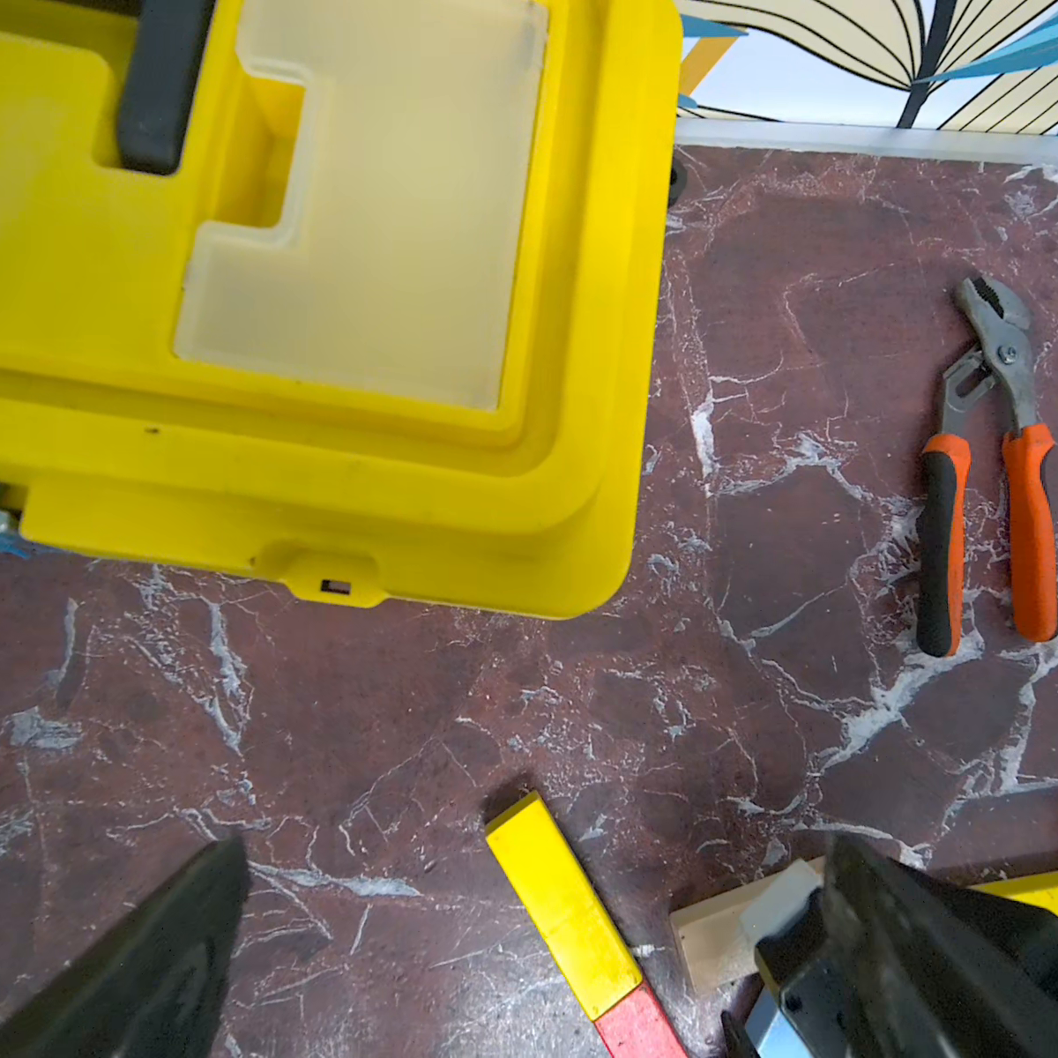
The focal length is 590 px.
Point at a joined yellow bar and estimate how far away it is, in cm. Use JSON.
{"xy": [542, 868], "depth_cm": 27.3}
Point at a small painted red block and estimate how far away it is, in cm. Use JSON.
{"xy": [624, 1023], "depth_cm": 26.8}
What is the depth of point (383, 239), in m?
0.130
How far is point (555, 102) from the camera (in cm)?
13.8
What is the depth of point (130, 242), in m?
0.124
